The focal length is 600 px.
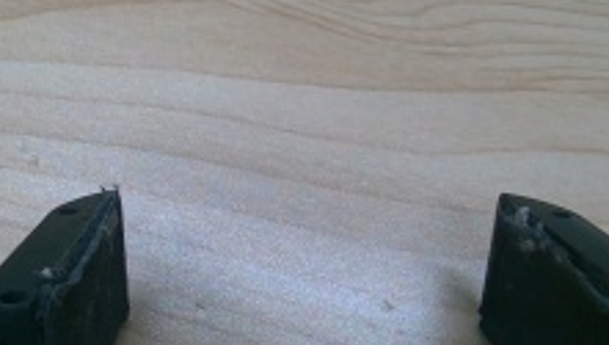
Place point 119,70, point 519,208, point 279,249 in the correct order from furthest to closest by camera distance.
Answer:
point 119,70 > point 279,249 > point 519,208

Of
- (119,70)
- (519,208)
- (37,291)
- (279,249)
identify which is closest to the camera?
(37,291)

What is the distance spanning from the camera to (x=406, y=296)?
0.352 feet

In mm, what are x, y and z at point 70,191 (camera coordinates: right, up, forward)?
(-46, -4, 114)

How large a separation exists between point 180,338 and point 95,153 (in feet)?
0.14

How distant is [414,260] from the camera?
0.11 m

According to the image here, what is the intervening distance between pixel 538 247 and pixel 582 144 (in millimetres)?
55

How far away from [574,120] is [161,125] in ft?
0.28

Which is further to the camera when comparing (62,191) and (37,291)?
(62,191)

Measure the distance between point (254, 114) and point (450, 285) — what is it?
5.2cm

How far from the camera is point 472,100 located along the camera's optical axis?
0.434 ft

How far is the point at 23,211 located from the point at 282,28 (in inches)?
2.74

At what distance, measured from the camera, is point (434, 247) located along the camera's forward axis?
113mm

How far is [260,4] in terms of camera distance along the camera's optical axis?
0.14 meters

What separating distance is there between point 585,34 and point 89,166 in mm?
115

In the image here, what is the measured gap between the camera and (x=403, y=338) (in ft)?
0.34

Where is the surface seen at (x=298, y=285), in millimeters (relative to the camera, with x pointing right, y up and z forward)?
(-1, -20, 107)

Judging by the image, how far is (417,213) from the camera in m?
0.12

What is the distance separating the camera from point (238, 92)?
0.426 feet

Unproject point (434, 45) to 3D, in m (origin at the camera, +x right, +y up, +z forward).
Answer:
(0.029, 0.028, 0.140)

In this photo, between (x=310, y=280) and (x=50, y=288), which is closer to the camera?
(x=50, y=288)

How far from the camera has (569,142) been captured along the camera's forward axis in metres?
0.13

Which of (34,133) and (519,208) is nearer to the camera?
(519,208)
